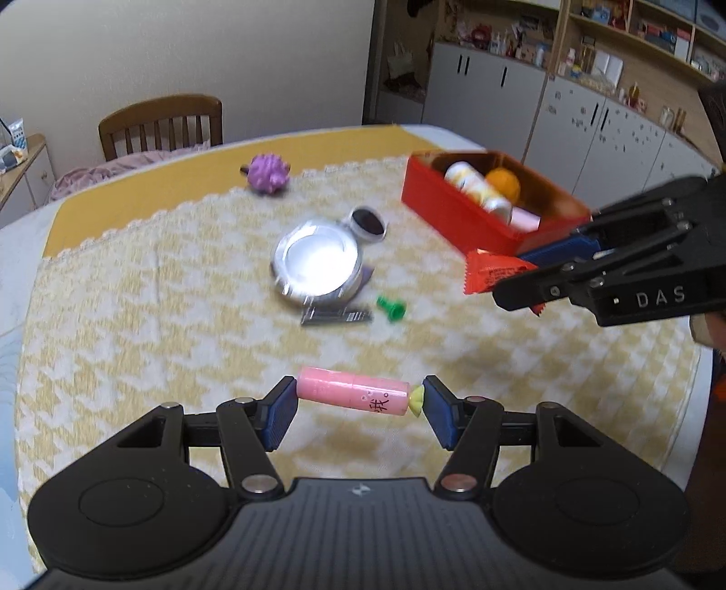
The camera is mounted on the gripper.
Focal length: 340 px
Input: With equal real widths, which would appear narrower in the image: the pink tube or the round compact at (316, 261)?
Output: the round compact
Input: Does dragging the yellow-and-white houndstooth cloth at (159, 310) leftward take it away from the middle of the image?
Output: yes
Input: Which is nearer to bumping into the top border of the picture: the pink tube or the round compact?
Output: the round compact
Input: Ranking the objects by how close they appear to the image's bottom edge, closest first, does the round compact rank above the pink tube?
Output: no
